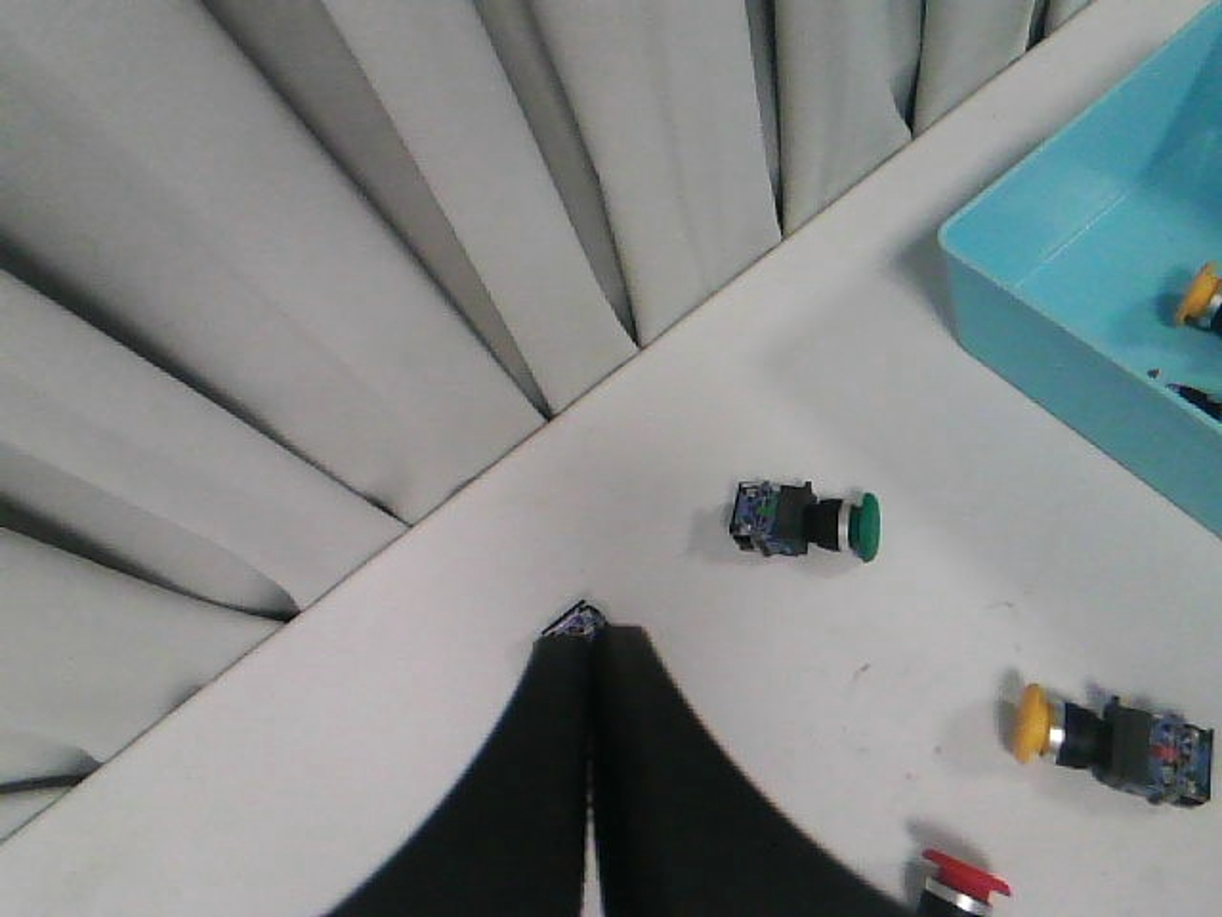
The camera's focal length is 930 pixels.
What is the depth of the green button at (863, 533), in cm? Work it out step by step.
True span ≈ 3.5 cm
Opposite edges: (863, 495), (863, 560)
Span in the image = 560 − 495 = 65 px
Distance = focal length × true span / span in the image = 930 × 3.5 / 65 = 50.1 cm
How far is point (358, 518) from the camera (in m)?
0.570
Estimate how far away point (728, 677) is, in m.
0.522
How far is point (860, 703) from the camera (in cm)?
49.4
